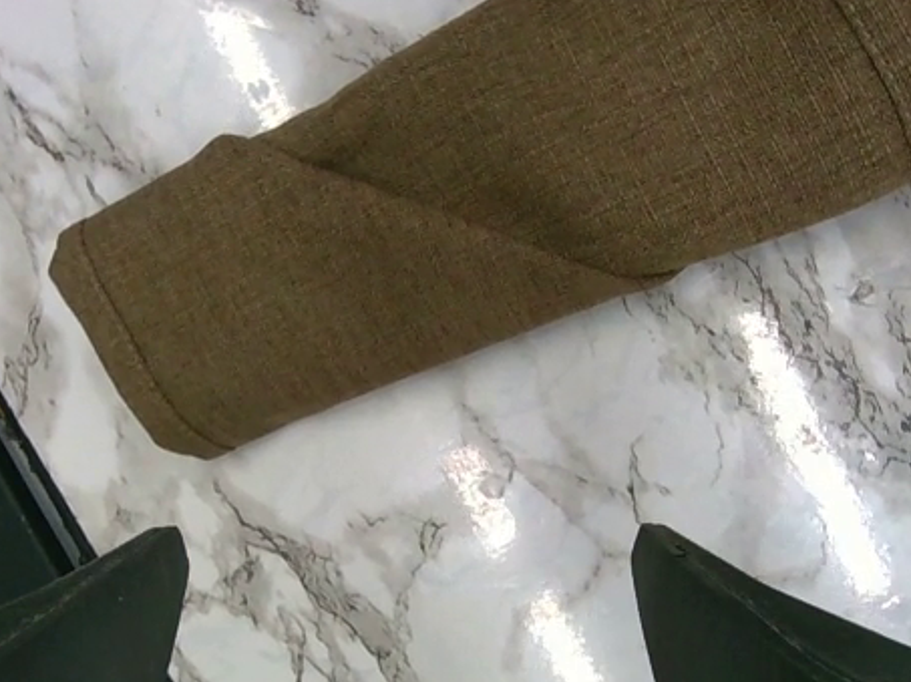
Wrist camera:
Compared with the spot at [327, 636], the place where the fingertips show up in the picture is higher.
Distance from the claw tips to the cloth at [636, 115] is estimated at 12.4 centimeters.
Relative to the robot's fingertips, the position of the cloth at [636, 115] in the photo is higher.
